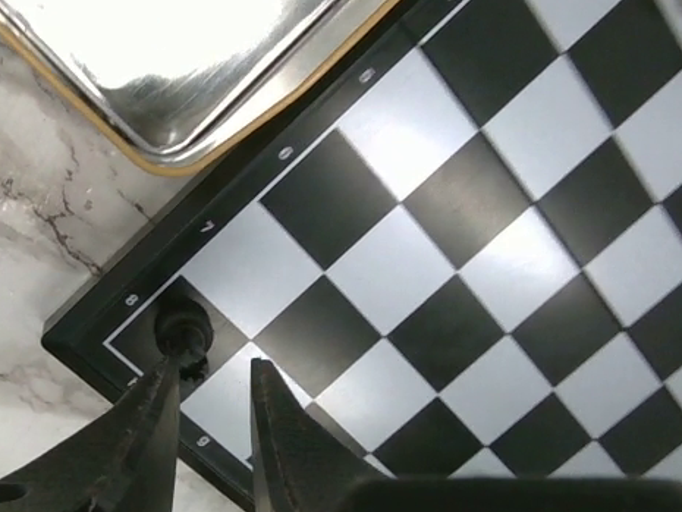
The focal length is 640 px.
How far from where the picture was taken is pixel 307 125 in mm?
186

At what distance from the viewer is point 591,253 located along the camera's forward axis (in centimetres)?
22.6

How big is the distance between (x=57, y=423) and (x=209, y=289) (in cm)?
7.5

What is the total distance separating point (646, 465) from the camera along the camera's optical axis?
0.264m

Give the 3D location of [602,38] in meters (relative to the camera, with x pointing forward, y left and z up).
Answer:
(0.205, -0.076, 0.064)

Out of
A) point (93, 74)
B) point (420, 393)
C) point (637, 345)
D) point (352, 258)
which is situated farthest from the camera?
point (637, 345)

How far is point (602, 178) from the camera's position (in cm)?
21.9

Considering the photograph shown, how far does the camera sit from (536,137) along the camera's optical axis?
8.20 inches

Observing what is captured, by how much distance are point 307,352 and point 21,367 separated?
0.312 feet

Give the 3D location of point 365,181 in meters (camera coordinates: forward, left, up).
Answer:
(0.196, -0.007, 0.022)

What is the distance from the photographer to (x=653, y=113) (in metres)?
0.218

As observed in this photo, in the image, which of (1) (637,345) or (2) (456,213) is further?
(1) (637,345)

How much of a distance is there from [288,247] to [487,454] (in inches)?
4.41

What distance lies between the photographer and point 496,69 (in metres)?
0.198

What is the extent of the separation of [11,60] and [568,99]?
166 millimetres

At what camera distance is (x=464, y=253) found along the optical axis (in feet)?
0.697

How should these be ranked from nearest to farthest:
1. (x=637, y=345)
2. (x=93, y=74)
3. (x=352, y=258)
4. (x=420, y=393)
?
(x=93, y=74) → (x=352, y=258) → (x=420, y=393) → (x=637, y=345)

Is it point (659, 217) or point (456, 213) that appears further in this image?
point (659, 217)

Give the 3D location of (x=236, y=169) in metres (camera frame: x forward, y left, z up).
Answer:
(0.184, 0.031, 0.025)

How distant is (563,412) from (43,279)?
19.0 cm

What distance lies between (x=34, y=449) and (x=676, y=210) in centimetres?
23.3

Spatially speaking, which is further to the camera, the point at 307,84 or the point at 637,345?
the point at 637,345

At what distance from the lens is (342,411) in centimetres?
21.6
